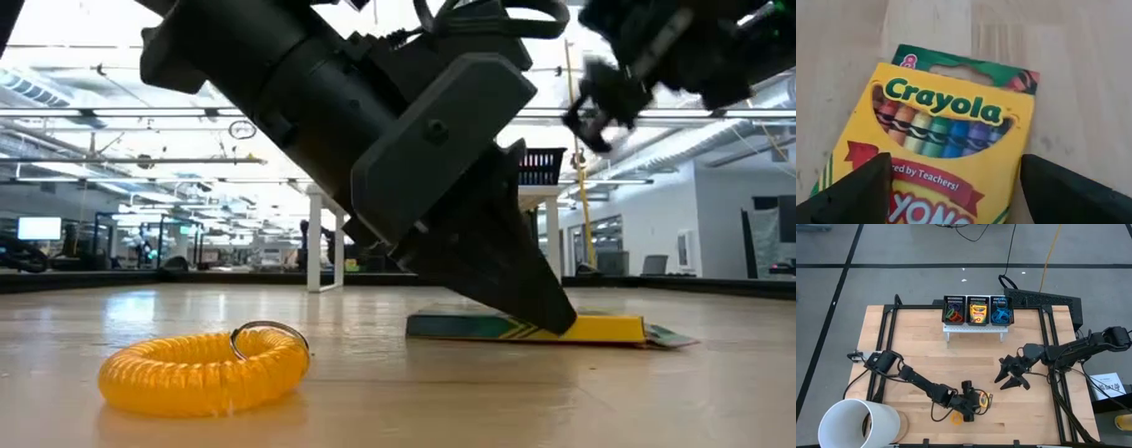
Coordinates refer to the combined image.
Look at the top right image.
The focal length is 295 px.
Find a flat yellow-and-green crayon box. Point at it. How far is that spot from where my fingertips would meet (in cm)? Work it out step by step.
Where the fingertips would meet: pixel (956, 164), depth ~ 11.0 cm
Flat yellow-and-green crayon box: pixel (940, 164), depth ~ 10.3 cm
Ahead = object depth - fingertip depth = 10.3 - 11.0 = -0.7 cm
Right of the fingertips ~ -0.6 cm
Down from the fingertips ~ -0.1 cm
Straight-line distance = sqrt(ahead**2 + right**2 + down**2) = sqrt((-0.7)**2 + (-0.6)**2 + (-0.1)**2) = 0.9 cm
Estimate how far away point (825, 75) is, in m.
0.140
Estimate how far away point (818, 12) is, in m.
0.159
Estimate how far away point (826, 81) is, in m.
0.138
